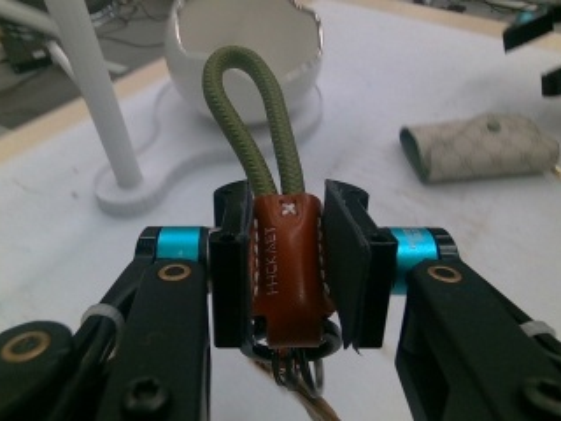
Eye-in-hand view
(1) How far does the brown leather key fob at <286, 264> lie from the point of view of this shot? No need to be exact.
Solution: It's about 10 centimeters away.
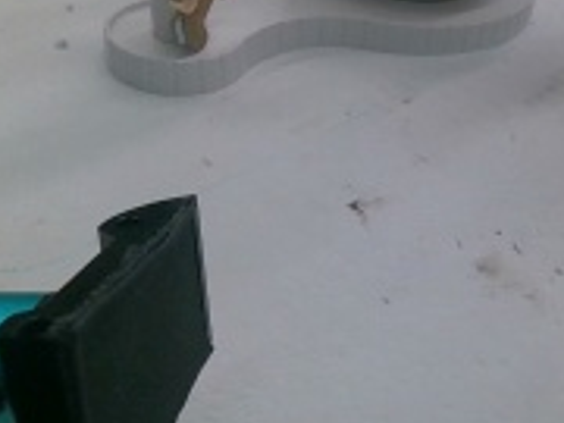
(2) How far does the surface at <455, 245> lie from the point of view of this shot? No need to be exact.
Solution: It's about 23 centimeters away.
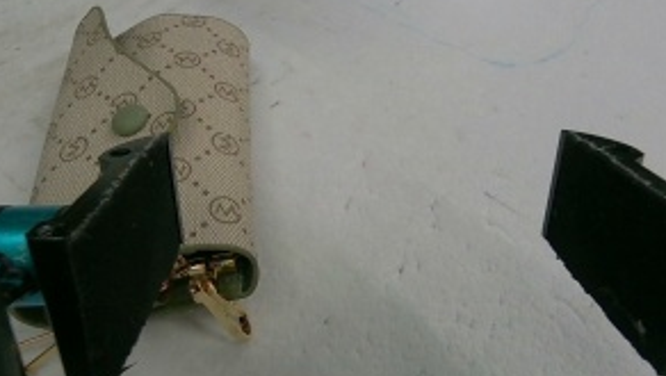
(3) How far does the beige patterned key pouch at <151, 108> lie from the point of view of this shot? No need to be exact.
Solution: It's about 14 centimeters away.
